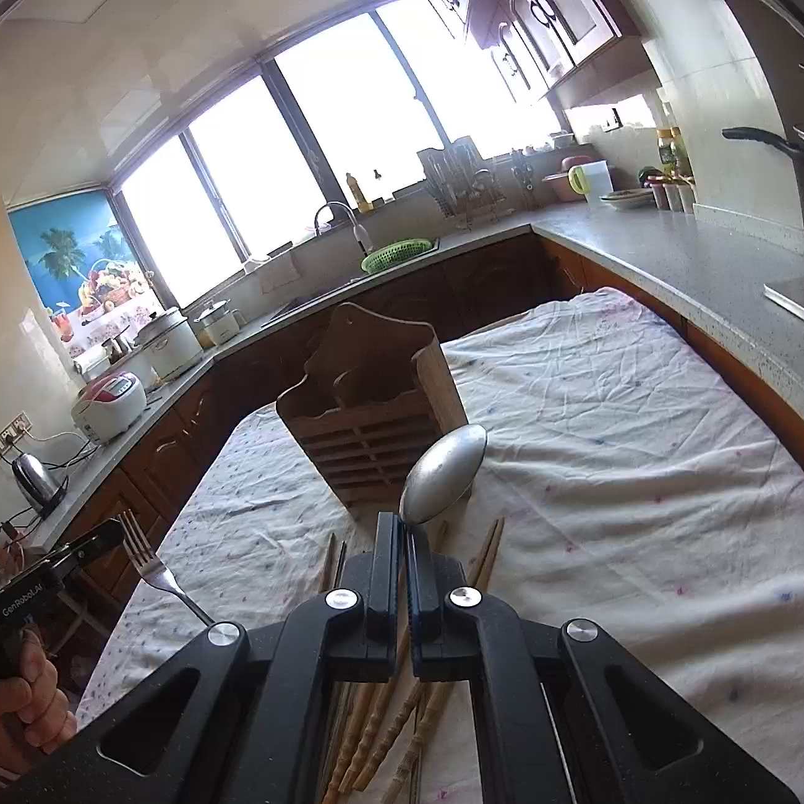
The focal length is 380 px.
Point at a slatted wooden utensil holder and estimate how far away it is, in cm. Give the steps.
Position in the image: (375, 394)
Edge pixels: (313, 462), (433, 329)
Apparent size = sqrt((433 - 313)^2 + (462 - 329)^2) = 179 px
Real size ≈ 16.0 cm
Distance from the camera = focal length * real size / apparent size = 380 * 16.0 / 179 = 34.0 cm
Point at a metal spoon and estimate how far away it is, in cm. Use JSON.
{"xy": [441, 475], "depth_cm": 11.5}
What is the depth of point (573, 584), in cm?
21.1
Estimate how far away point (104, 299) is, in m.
1.514
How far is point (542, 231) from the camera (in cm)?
96.0
